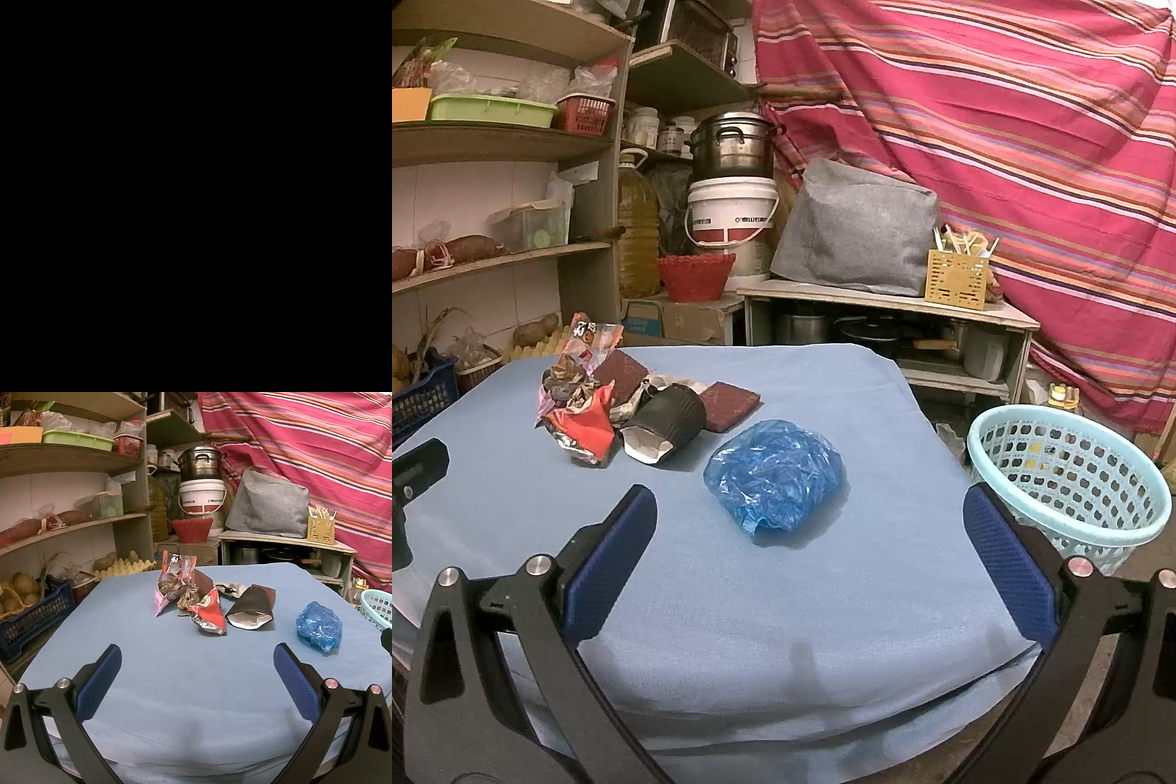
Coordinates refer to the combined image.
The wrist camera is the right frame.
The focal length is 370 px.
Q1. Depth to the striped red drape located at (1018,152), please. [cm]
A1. 84.7 centimetres

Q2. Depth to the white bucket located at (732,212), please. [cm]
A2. 104.5 centimetres

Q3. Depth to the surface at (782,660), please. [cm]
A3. 16.2 centimetres

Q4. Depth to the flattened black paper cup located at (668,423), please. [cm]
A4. 32.0 centimetres

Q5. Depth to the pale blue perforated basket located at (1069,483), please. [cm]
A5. 38.0 centimetres

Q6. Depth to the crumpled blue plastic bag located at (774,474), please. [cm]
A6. 25.2 centimetres

